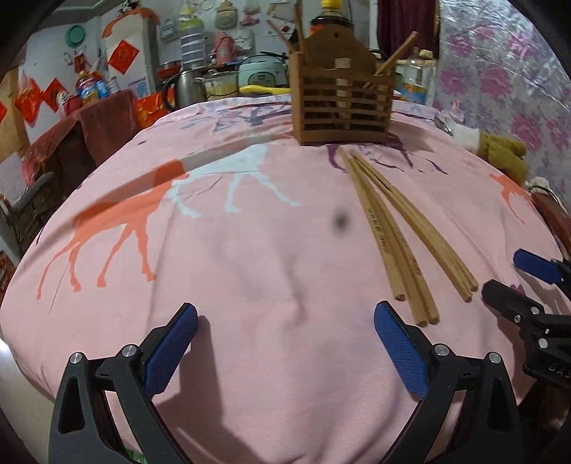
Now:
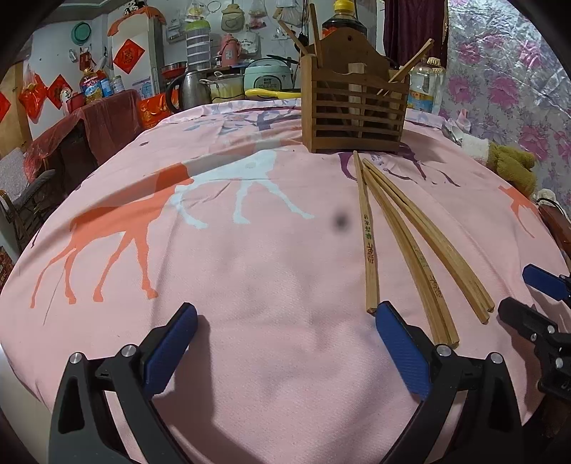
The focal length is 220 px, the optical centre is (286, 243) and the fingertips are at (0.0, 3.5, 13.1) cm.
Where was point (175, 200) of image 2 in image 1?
[172, 194]
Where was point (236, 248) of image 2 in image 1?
[228, 234]
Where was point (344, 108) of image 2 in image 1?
[332, 102]
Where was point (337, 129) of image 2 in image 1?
[325, 122]
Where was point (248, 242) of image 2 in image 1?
[240, 229]
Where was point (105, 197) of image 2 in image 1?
[106, 194]
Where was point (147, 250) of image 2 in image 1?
[147, 239]
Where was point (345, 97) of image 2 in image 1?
[332, 91]
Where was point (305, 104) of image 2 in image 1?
[294, 100]
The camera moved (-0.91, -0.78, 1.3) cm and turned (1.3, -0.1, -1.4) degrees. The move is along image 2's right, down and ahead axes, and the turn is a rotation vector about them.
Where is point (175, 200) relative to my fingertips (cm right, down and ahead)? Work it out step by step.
Match in image 1: (172, 194)
Lens distortion: too large to triangulate
Estimated depth ≈ 19.5 cm
Right of the camera ≈ -11.0 cm
Down from the camera ≈ -4.2 cm
Offset = (right, down, depth) - fingertips = (-11.0, -4.2, 19.5) - (0.0, 3.5, 13.1) = (-11.0, -7.7, 6.4) cm
Would closing now pinch that exact spot? no
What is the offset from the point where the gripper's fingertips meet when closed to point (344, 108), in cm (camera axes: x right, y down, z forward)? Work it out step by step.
Match in image 1: (332, 102)
Lens distortion: too large to triangulate
Estimated depth ≈ 23.8 cm
Right of the camera ≈ 7.5 cm
Down from the camera ≈ -17.3 cm
Offset = (right, down, depth) - fingertips = (7.5, -17.3, 23.8) - (0.0, 3.5, 13.1) = (7.5, -20.8, 10.7) cm
Would closing now pinch that exact spot? no
